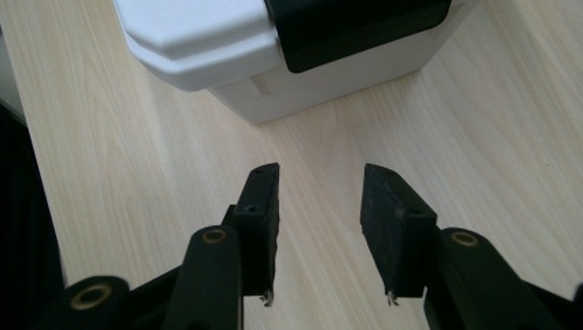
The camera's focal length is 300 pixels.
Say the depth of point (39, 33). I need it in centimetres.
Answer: approximately 27.6 centimetres
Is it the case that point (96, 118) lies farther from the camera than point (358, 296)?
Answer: yes
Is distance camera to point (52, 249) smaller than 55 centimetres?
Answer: yes
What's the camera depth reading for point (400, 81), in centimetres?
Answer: approximately 24.2 centimetres
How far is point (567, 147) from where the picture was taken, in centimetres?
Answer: approximately 22.5 centimetres
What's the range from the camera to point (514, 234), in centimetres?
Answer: approximately 22.2 centimetres
